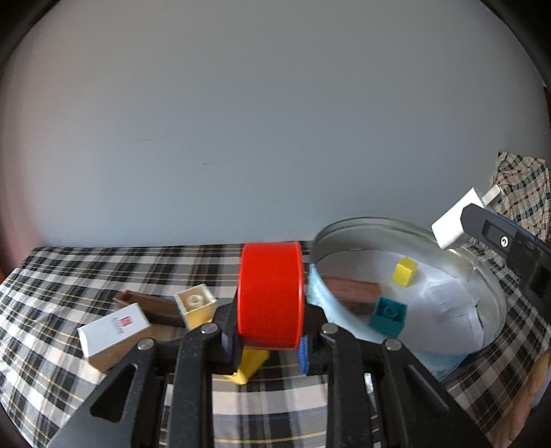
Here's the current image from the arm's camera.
Of the round tin at pixel (406, 224) and the red tape roll at pixel (271, 296), which lies nearer to the camera? Use a full sentence. In this photo, of the round tin at pixel (406, 224) and the red tape roll at pixel (271, 296), the one closer to the camera is the red tape roll.
Which lies at the greater depth: the yellow cube at pixel (406, 272) or the cream brick at pixel (196, 306)? Use a full sentence. Given the yellow cube at pixel (406, 272) and the cream brick at pixel (196, 306), the farther one from the lens is the yellow cube.
From the camera, how far is the white box at pixel (113, 327)? Round it. Use a full sentence. The white box at pixel (113, 327) sits 6 inches from the camera.
what depth is the surface at (272, 345) at
Round it. Use a full sentence. Judging by eye, the surface at (272, 345) is 3 inches from the camera.
The brown bar at pixel (151, 305) is further than the surface at (257, 363) by how much? Round it. Use a full sentence. The depth gap between the surface at (257, 363) and the farther brown bar at pixel (151, 305) is 2 inches.
Need depth of the surface at (259, 107) from the camera. Round it. Use a full sentence. The camera sees the surface at (259, 107) at a depth of 10 inches.
Find which of the surface at (346, 214) and the surface at (410, 286) lies farther from the camera. Use a full sentence. In this photo, of the surface at (346, 214) and the surface at (410, 286), the more distant one is the surface at (346, 214).
